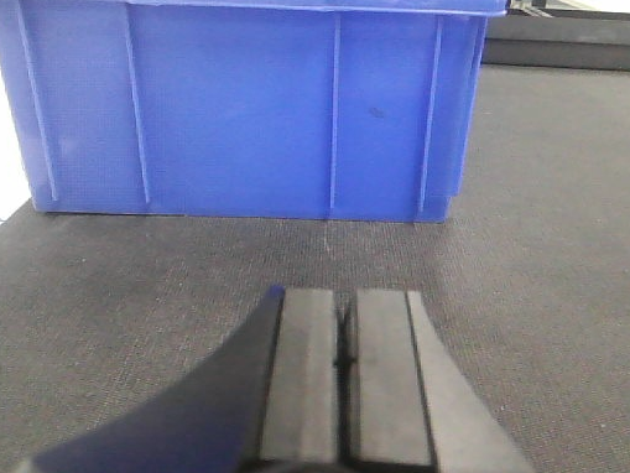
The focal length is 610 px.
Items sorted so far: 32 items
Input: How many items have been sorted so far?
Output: 32 items
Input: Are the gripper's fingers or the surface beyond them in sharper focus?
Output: The surface beyond is sharper, while the gripper's fingers look blurry.
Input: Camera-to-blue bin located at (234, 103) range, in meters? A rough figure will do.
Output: 0.42 metres
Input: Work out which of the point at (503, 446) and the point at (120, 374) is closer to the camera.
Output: the point at (503, 446)
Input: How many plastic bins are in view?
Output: One
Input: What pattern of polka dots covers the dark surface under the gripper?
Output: No polka dots; it's plain and finely textured
